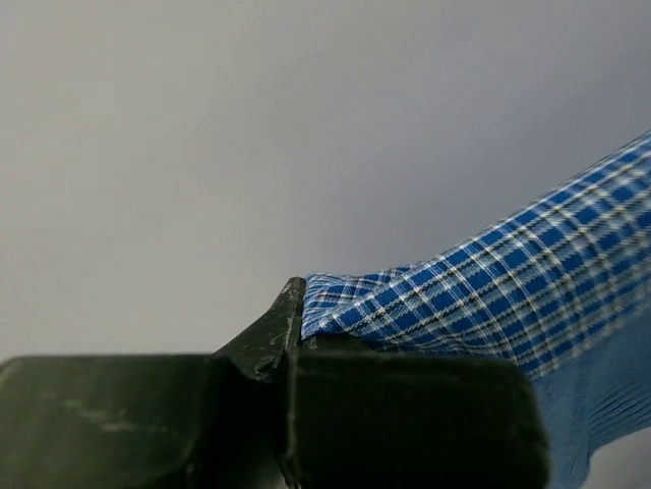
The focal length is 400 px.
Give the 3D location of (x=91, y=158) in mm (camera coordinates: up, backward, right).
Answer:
(56, -248, -147)

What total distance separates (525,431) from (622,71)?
366 mm

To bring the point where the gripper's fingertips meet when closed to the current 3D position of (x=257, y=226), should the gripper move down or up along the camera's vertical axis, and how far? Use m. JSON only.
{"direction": "up", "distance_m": 0.032}

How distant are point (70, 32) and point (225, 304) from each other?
0.631 feet

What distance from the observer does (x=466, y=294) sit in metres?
0.096

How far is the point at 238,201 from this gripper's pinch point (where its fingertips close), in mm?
142

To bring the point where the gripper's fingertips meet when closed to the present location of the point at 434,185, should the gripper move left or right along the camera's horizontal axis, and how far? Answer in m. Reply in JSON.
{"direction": "right", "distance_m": 0.087}

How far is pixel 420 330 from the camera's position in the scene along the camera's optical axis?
9.6 centimetres

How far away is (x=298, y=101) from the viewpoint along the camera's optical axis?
0.257 m

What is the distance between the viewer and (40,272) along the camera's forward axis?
0.269m

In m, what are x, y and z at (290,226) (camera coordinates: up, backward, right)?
(0.015, -0.284, -0.025)

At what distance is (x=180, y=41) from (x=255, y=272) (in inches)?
6.11

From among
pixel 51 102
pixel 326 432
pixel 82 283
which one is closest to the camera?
pixel 326 432

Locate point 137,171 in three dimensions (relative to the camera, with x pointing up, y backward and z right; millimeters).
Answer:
(49, -255, -120)

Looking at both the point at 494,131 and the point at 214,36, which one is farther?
the point at 494,131

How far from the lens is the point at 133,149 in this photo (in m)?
0.250

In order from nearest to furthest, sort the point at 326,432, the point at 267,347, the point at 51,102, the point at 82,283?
the point at 326,432, the point at 267,347, the point at 51,102, the point at 82,283

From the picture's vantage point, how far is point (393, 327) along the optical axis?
95 millimetres

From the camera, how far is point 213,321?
0.302 meters

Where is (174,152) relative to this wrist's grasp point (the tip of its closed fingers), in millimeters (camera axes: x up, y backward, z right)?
(78, -105, -91)

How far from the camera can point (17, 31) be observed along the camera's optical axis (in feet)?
0.716

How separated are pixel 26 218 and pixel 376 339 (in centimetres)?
26.3

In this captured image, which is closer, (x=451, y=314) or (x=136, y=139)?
(x=451, y=314)

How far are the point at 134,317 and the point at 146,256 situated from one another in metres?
0.050

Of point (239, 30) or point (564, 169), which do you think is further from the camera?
point (564, 169)

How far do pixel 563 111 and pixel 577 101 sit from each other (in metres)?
0.013

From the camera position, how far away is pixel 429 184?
0.973ft
